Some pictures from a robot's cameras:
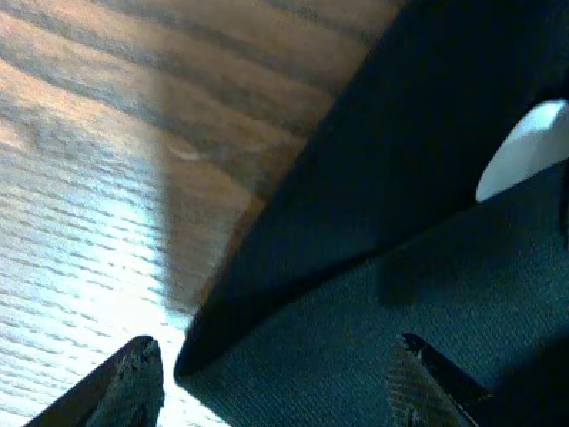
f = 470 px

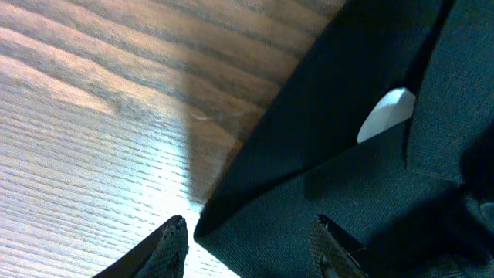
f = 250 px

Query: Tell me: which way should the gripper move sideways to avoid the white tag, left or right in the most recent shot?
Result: left
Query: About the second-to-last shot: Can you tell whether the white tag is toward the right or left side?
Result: right
